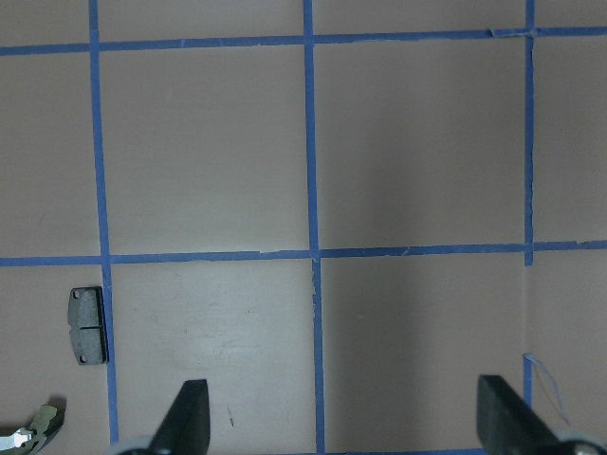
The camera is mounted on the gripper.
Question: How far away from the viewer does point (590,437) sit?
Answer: 51.2 cm

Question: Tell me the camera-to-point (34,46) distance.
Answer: 49.2 cm

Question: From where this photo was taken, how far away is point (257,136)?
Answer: 49.6 cm

